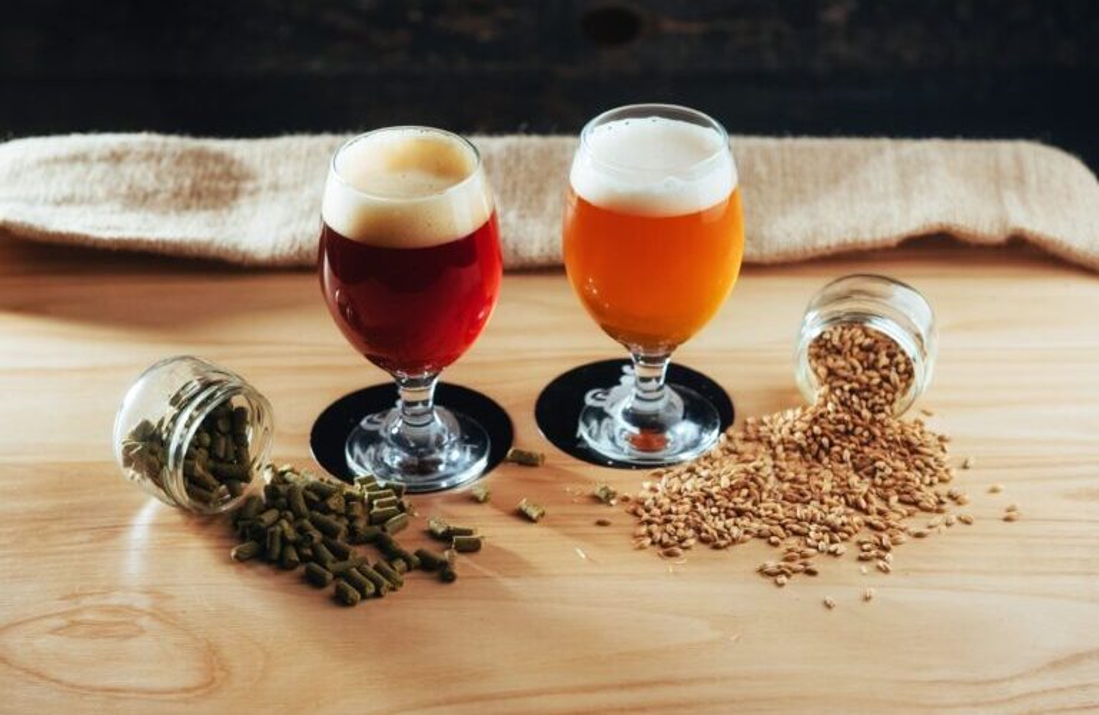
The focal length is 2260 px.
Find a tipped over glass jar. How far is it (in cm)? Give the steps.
Location: (193, 435)
Edges: (126, 393), (262, 479)
Size in the image = √((262 - 126)² + (479 - 393)²) = 161 px
Physical size ≈ 6.9 cm
Depth = focal length · physical size / size in the image = 2260 · 6.9 / 161 = 96.9 cm
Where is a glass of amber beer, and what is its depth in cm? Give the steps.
Location: (411, 291)
Edges: (402, 127), (422, 491)
Size in the image = √((422 - 402)² + (491 - 127)²) = 365 px
Physical size ≈ 15.7 cm
Depth = focal length · physical size / size in the image = 2260 · 15.7 / 365 = 97.2 cm
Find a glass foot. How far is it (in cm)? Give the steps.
Location: (648, 425)
Edges: (580, 423), (720, 428)
Size in the image = √((720 - 580)² + (428 - 423)²) = 140 px
Physical size ≈ 6.5 cm
Depth = focal length · physical size / size in the image = 2260 · 6.5 / 140 = 104.9 cm
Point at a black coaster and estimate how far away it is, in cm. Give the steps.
Location: (385, 399)
Edges: (312, 429), (507, 413)
Size in the image = √((507 - 312)² + (429 - 413)²) = 196 px
Physical size ≈ 9.1 cm
Depth = focal length · physical size / size in the image = 2260 · 9.1 / 196 = 104.9 cm
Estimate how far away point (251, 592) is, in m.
0.937
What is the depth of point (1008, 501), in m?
0.991
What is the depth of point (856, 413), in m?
1.032
